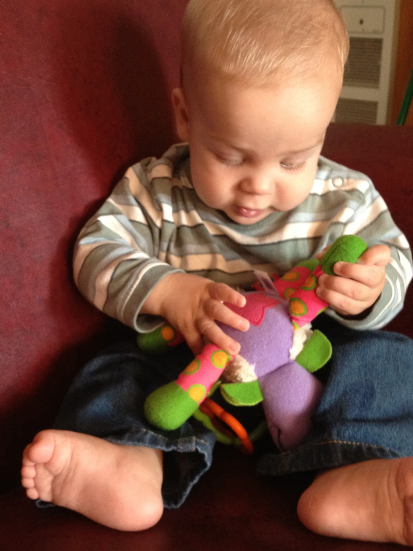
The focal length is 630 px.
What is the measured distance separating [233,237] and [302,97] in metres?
0.22

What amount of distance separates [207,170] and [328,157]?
0.73ft

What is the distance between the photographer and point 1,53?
0.68 m

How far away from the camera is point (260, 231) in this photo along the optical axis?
822 mm

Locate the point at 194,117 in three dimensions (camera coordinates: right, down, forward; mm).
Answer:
(-14, -183, 741)

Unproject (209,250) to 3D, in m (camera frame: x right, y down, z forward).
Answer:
(0.00, -0.03, 0.83)

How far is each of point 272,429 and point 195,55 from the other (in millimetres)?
421

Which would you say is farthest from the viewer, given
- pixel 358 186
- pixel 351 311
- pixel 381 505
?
pixel 358 186

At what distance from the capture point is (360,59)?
71.2 inches

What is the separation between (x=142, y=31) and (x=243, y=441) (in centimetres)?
54

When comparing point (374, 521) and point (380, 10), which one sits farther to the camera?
point (380, 10)

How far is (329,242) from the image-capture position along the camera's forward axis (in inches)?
31.6

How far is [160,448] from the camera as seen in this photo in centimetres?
66

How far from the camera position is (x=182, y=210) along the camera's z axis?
83cm

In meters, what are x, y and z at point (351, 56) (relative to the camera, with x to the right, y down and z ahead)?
(0.41, -0.63, 1.83)

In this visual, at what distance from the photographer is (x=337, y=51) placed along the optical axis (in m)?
0.70

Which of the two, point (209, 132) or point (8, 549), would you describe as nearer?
point (8, 549)

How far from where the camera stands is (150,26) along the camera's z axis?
33.9 inches

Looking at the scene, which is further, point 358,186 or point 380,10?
point 380,10

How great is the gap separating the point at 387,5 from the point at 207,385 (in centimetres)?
143

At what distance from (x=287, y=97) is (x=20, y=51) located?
295 millimetres

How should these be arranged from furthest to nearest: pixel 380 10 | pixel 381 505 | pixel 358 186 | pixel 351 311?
pixel 380 10
pixel 358 186
pixel 351 311
pixel 381 505

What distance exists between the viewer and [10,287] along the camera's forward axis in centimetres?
68
